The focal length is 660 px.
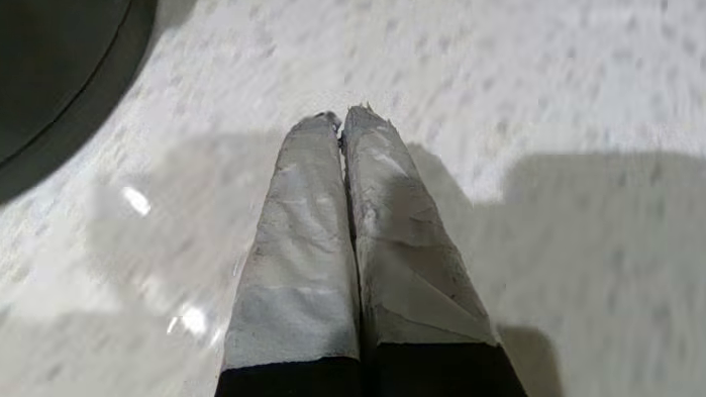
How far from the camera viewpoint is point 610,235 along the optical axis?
169mm

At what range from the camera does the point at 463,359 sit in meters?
0.083

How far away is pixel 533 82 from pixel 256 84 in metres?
0.077

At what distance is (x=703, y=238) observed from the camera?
0.166 meters

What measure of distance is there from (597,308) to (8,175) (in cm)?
15.9

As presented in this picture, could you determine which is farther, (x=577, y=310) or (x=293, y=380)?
(x=577, y=310)

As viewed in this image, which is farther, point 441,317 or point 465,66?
point 465,66

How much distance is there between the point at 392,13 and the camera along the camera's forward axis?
19.4 cm

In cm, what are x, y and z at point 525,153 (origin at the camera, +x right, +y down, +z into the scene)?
(4.4, -1.2, 17.6)

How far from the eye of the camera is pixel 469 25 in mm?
190

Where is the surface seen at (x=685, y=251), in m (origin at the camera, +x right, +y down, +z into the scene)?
(0.078, 0.012, 0.165)

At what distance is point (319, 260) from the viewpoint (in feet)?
0.307

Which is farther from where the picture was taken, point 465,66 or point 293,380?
point 465,66

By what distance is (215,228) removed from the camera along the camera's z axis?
174 millimetres

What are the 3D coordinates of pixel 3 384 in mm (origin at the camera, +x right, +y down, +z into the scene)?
(-91, 49, 164)

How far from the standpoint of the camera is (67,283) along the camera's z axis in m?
0.172

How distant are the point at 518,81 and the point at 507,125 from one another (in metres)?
0.014

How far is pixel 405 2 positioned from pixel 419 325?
13.2 centimetres

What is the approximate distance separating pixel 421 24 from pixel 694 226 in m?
0.088

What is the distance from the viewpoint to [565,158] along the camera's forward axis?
17.5 centimetres

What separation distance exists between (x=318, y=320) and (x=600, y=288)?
0.102 meters
